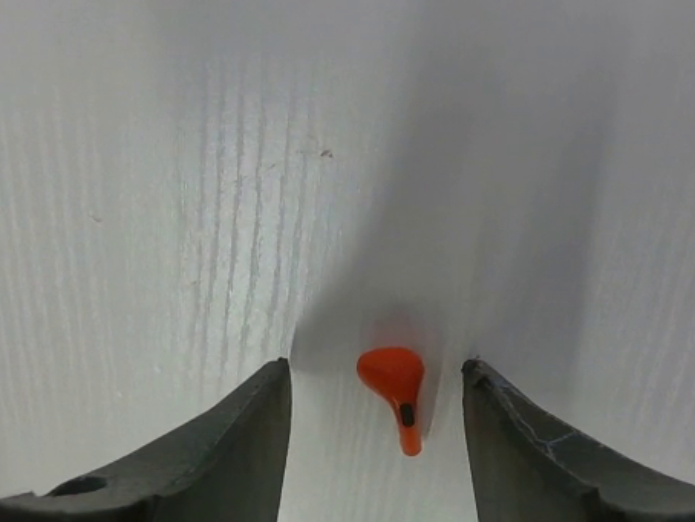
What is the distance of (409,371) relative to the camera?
0.151 m

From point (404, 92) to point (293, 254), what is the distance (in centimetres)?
4.6

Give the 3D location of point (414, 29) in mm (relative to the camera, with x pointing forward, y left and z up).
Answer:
(128, -14, 48)

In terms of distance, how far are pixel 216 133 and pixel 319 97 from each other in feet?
0.085

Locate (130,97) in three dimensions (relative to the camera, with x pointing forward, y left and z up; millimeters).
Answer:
(144, 50, 38)

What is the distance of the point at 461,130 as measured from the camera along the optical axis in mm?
132

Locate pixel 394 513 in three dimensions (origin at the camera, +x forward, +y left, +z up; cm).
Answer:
(16.7, -1.4, -7.3)

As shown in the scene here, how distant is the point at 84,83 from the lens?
0.475 ft

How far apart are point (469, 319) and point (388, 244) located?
27 millimetres

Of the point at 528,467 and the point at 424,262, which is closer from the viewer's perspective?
the point at 528,467

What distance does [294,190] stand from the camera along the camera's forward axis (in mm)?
144

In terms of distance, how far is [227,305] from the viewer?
156mm

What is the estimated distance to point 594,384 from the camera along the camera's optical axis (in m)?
0.144

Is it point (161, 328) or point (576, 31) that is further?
point (161, 328)

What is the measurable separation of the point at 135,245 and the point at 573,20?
114 mm

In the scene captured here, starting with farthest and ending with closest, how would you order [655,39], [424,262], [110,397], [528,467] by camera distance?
1. [110,397]
2. [424,262]
3. [655,39]
4. [528,467]

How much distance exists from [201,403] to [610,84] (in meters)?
0.130

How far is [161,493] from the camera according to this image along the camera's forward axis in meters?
0.069

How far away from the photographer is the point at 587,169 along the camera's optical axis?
5.11 inches

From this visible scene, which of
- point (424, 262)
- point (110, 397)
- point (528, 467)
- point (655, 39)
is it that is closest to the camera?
point (528, 467)

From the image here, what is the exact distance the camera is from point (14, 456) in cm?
18.5

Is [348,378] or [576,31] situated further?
[348,378]

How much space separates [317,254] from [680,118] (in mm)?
86
